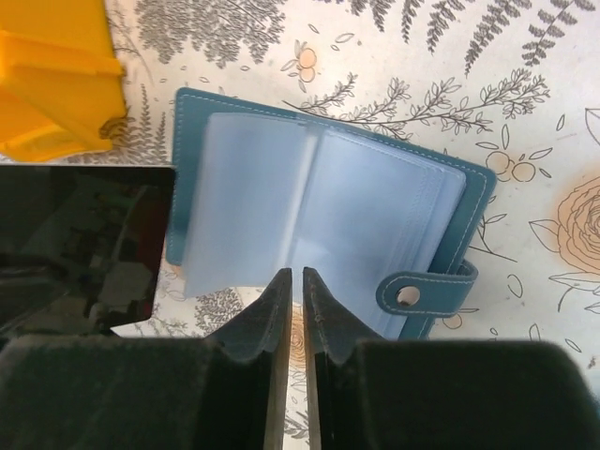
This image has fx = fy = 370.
If the gripper were to line up with the dark glossy card at pixel column 84, row 227, would it shift left or right? Answer in a sentence.
Answer:
To line up with the dark glossy card at pixel column 84, row 227, the gripper must shift left.
Does the card holder at pixel column 282, row 178 lie closer than 10 centimeters to the tips of the claw?
Answer:
yes
